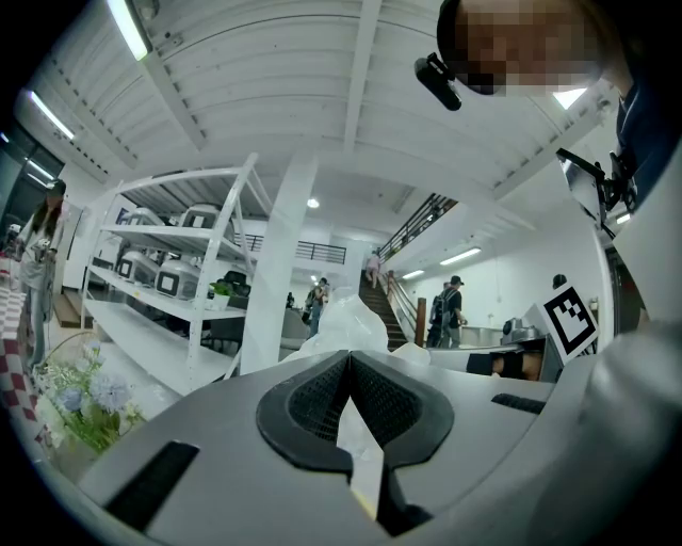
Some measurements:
(1) distance from camera to the spot at (299, 332)?
[a] 149 centimeters [b] 65 centimeters [c] 98 centimeters
Solution: a
(2) Less than 60 centimeters from the camera: is that where the spot at (250, 215) is?
[a] Yes [b] No
Solution: b
(3) which of the spot at (477, 165) and the spot at (309, 285) does the camera see from farther away
[a] the spot at (477, 165) [b] the spot at (309, 285)
Solution: b
(4) How far does the camera sit from the spot at (369, 145)?
[a] 246 centimeters [b] 148 centimeters [c] 89 centimeters
Solution: b
(5) Based on this photo, what's the distance between the spot at (250, 215) and the spot at (310, 160)?
[a] 44 centimeters [b] 79 centimeters
Solution: b
(6) From this vantage point, how far off is the spot at (370, 156)?
[a] 70 centimeters [b] 150 centimeters
Solution: b
(7) In three-dimensional space, how far apart are the spot at (299, 332) and the spot at (369, 145)?
[a] 123 centimeters [b] 209 centimeters
Solution: b
(8) Please estimate how far the spot at (370, 156) lies from the spot at (309, 285).
[a] 632 centimeters [b] 441 centimeters [c] 307 centimeters [d] 214 centimeters
Solution: a
